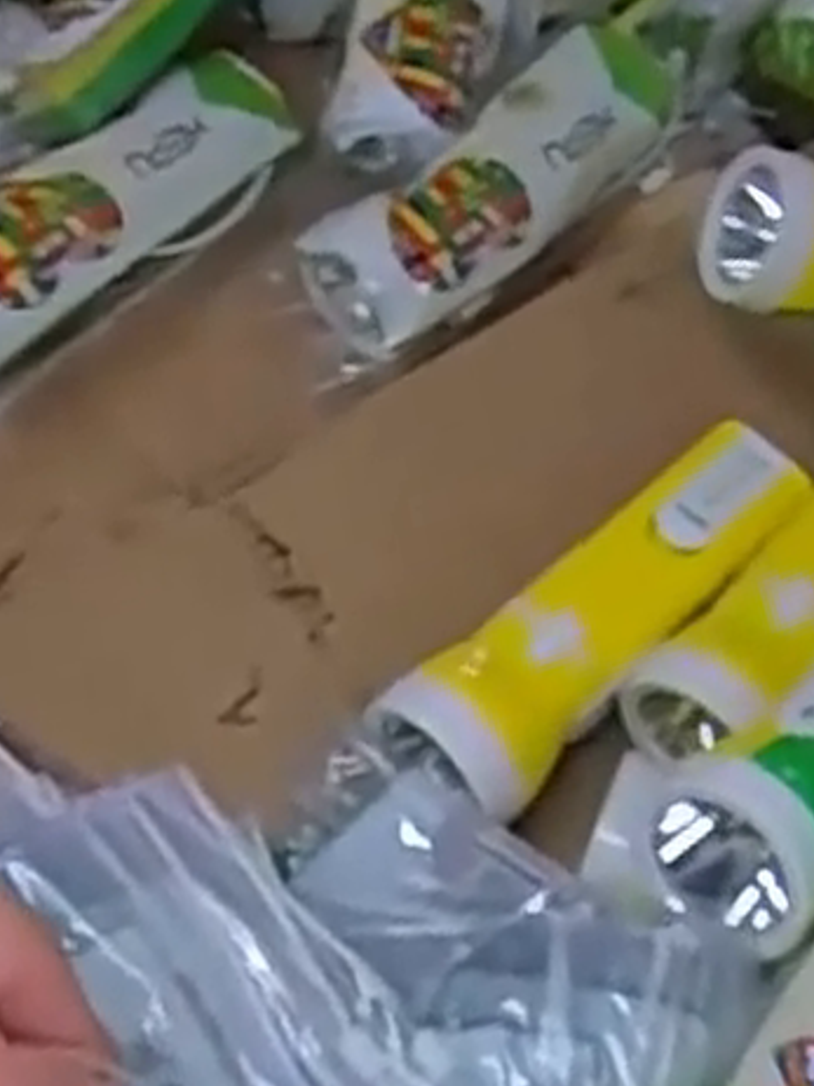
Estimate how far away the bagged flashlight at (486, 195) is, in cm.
70.3
